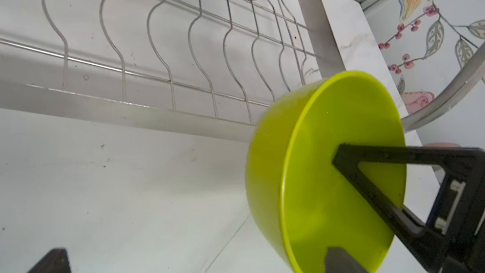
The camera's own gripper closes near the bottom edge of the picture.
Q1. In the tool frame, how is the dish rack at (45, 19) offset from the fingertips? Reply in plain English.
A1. Move the gripper 115 millimeters to the left, 30 millimeters up and 168 millimeters forward.

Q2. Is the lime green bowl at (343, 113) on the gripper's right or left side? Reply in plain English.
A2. It's right for the lime green bowl at (343, 113).

